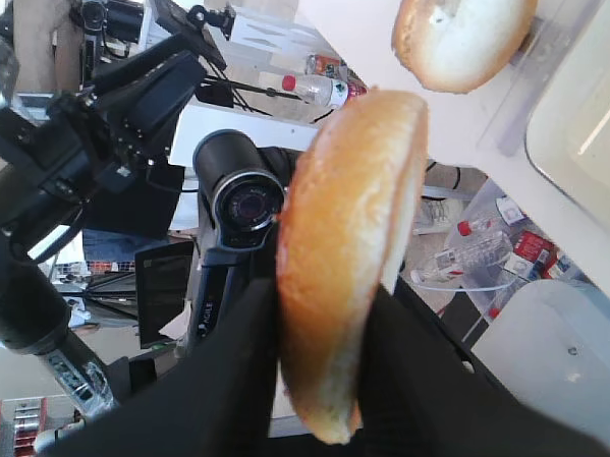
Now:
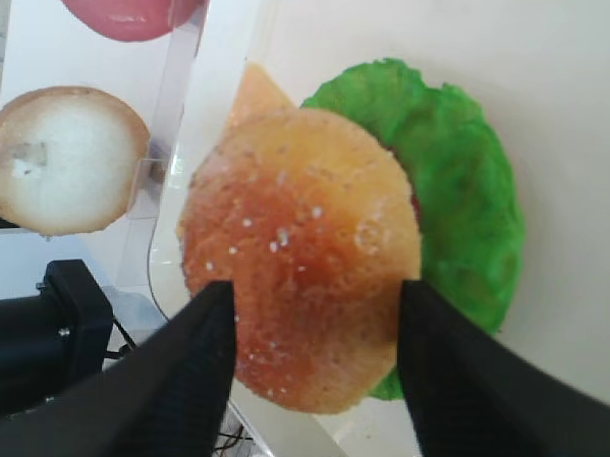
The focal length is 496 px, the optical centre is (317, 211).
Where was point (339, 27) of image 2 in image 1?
out of view
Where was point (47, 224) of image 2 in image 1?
[432, 76]
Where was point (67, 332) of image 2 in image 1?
hidden
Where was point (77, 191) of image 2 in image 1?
[464, 50]
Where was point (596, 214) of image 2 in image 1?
out of view
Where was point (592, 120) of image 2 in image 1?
out of view
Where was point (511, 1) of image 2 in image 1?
out of view
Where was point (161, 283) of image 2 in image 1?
[534, 146]
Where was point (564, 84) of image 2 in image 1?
out of view
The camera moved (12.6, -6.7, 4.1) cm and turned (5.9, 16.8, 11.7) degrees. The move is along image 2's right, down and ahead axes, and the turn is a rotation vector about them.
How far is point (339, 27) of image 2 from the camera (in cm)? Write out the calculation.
Match in image 1: out of view, so can't triangulate
Depth ≈ 21.8 cm
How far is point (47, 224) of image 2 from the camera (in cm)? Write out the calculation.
Match in image 1: (432, 76)
Lens distortion: small
Without the rotation = (432, 76) rotated by (-5.9, -16.8, -11.7) degrees = (261, 126)
Disparity in x = 261 − 47 = 214 px
Pixels from centre = 261 − 317 = -56 px
Depth = (focal length × move right − pixels from centre × move ahead) / disparity = (496 × 12.6 − (-56) × 4.1) / 214 = (6249.6 − (-229.6)) / 214 = 6479.2 / 214 = 30.3 cm
